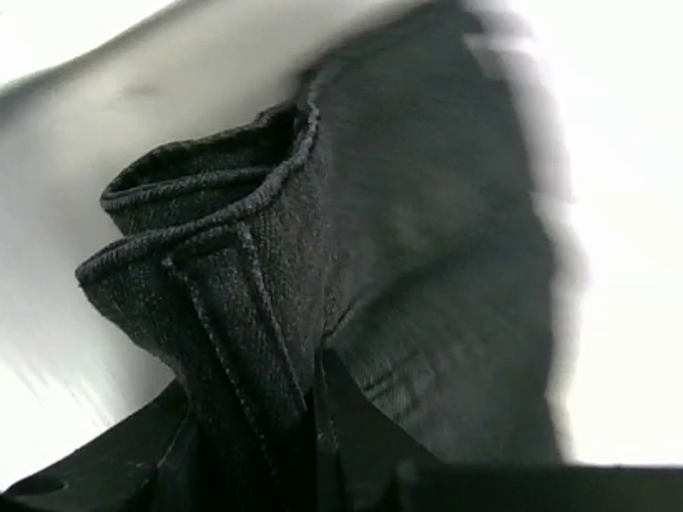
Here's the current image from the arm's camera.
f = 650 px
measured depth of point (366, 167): 8 in
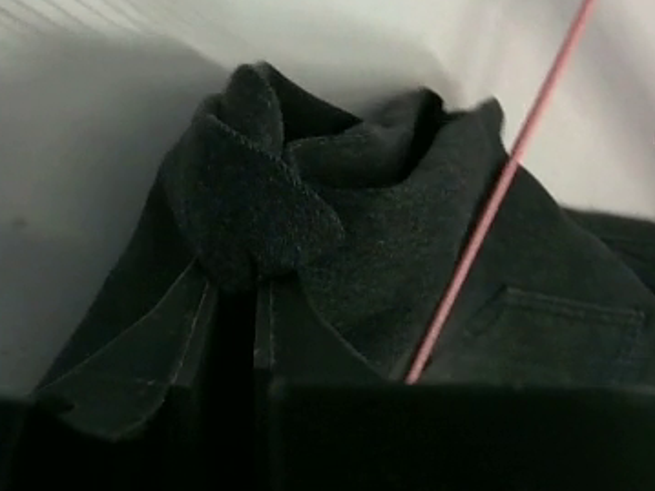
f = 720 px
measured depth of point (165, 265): 6 in
